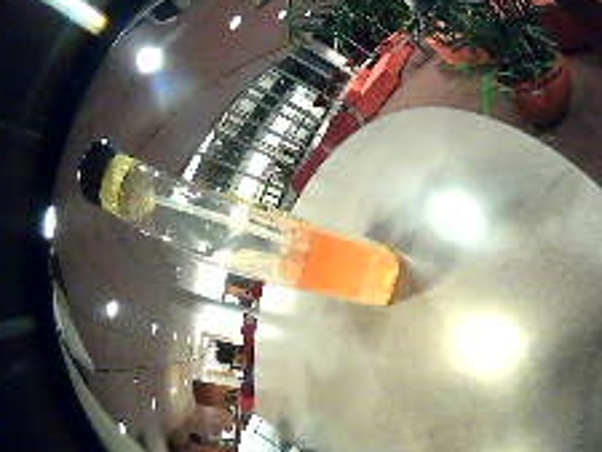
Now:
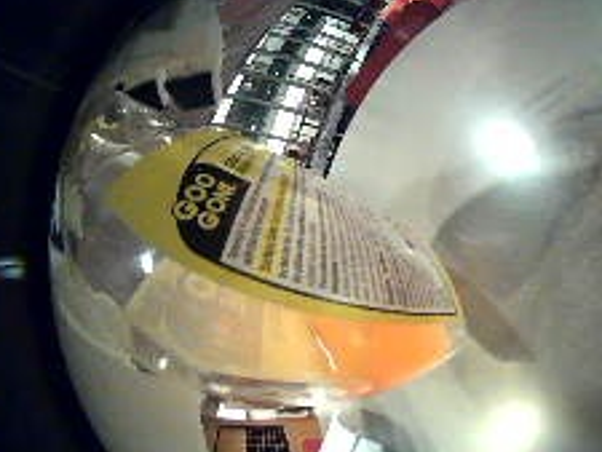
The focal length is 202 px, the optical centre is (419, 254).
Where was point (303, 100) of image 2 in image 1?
[268, 166]
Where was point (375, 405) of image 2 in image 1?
[281, 415]
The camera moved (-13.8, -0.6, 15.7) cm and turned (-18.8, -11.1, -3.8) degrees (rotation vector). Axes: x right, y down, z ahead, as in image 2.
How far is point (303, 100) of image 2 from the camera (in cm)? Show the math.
Match in image 1: (268, 166)
Lens distortion: too large to triangulate
Depth ≈ 337.5 cm
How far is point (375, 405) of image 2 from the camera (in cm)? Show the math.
Match in image 1: (281, 415)
Lens distortion: too large to triangulate
Depth ≈ 18.3 cm
